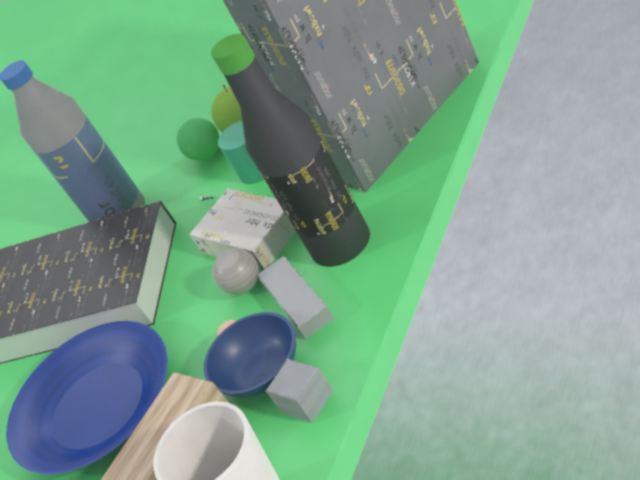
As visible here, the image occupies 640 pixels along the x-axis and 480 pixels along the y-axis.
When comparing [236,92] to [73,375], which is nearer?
[236,92]

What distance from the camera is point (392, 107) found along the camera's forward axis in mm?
991

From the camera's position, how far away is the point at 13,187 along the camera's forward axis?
4.207 ft

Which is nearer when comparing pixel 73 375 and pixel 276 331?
pixel 276 331

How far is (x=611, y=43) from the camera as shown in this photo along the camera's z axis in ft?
6.628

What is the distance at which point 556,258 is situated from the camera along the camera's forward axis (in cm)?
169.3

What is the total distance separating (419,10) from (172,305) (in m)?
0.367

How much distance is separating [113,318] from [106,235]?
0.112 metres

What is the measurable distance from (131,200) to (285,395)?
1.278 feet

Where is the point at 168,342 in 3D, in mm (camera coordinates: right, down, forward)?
(-140, 95, 961)

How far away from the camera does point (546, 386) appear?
1.527 m

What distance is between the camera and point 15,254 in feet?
3.634

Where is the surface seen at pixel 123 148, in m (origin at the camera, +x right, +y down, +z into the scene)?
(-0.235, -0.109, 1.239)

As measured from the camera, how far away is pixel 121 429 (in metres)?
0.898

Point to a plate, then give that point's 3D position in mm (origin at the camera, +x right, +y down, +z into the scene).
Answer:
(86, 397), at (-214, 144, 948)

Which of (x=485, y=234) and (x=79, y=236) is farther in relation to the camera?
(x=485, y=234)

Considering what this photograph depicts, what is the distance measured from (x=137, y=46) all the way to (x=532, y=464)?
795 mm

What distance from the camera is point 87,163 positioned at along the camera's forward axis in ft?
3.498
